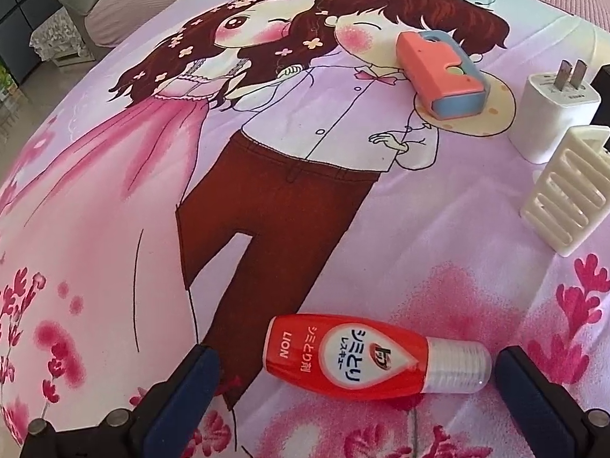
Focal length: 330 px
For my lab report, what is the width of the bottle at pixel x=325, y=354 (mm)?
25 mm
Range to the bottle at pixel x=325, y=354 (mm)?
100 mm
